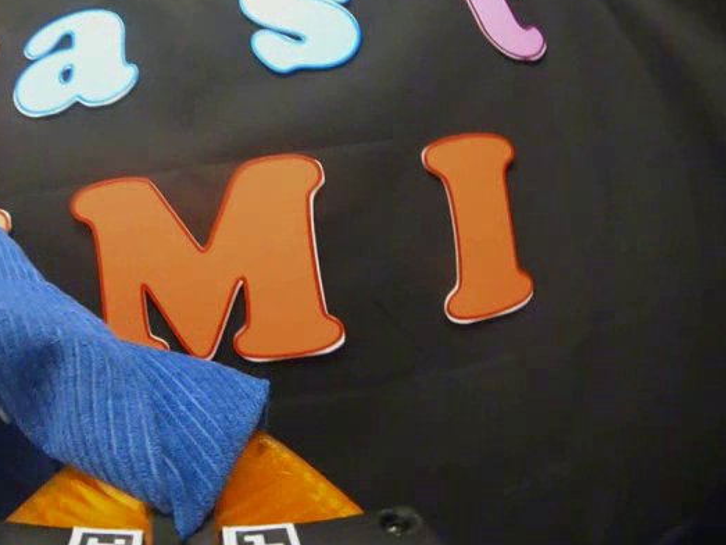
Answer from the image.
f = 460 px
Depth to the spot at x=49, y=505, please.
7.1 cm.
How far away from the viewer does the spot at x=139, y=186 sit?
59.7 cm.
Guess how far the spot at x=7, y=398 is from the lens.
9.2 cm.
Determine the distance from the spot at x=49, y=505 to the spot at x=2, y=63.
98.6 cm.
